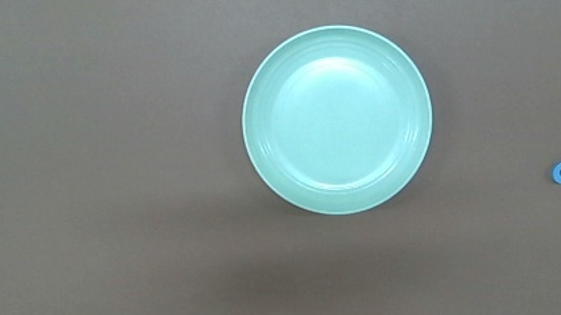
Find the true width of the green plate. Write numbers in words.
twenty centimetres
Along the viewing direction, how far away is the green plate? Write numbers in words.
fifty-seven centimetres
